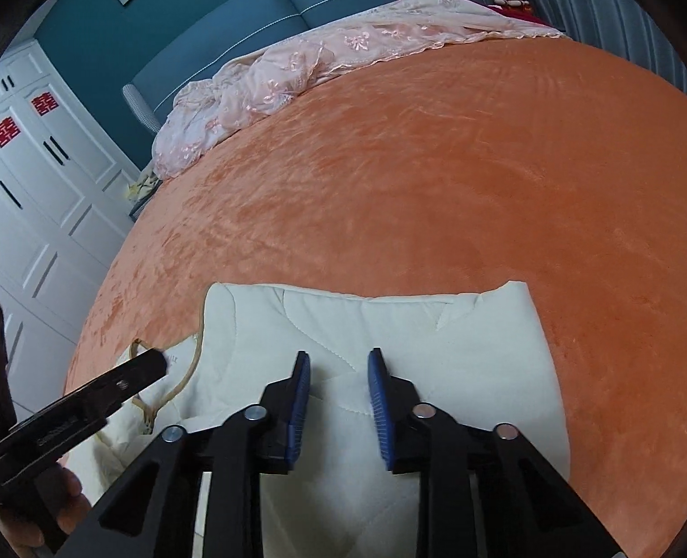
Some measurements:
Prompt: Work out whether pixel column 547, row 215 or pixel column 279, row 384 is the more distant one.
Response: pixel column 547, row 215

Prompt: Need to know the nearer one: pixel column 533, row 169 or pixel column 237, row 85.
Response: pixel column 533, row 169

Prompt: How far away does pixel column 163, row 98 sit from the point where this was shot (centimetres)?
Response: approximately 97.7 centimetres

